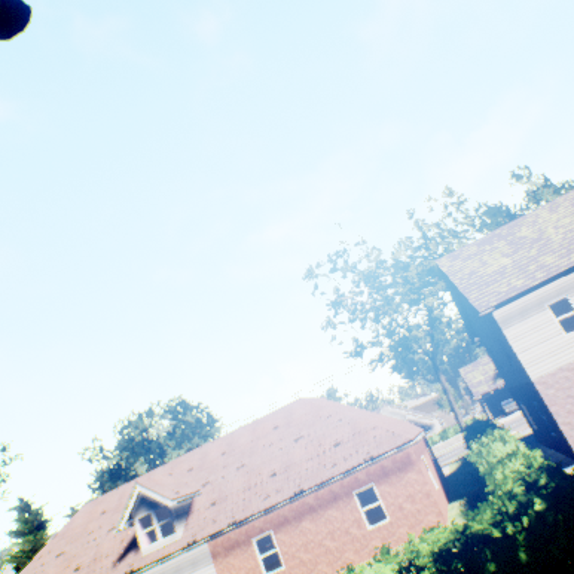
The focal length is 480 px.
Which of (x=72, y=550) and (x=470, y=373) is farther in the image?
(x=470, y=373)

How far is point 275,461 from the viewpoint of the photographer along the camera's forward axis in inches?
940

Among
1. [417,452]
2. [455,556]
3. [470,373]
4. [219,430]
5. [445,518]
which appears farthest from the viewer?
[470,373]

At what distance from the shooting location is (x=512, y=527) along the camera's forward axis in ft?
25.6

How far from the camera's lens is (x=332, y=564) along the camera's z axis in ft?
66.6

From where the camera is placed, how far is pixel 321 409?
2542 centimetres

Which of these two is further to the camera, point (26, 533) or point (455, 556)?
point (26, 533)

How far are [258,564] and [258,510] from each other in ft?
7.14

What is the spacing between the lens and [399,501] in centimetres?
1996

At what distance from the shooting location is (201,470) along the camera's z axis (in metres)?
26.8

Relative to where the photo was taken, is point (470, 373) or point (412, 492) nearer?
point (412, 492)

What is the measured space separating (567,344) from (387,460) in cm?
904

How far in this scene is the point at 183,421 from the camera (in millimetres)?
39007

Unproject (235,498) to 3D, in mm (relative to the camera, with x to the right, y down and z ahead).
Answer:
(-2298, 9994, 23178)

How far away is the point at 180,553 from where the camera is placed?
22210 mm

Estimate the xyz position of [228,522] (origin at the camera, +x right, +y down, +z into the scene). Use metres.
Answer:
(-2.51, 10.55, 22.07)

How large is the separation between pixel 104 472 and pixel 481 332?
28.9m

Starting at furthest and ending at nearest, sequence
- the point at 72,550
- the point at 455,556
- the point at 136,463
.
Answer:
the point at 136,463 > the point at 72,550 > the point at 455,556

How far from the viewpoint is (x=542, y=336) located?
1947 cm

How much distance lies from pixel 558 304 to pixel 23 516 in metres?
38.1

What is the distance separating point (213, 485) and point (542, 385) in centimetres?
1656

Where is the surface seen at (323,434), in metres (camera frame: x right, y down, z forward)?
(1.90, 7.25, 23.58)

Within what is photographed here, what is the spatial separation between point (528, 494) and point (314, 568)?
1537 cm
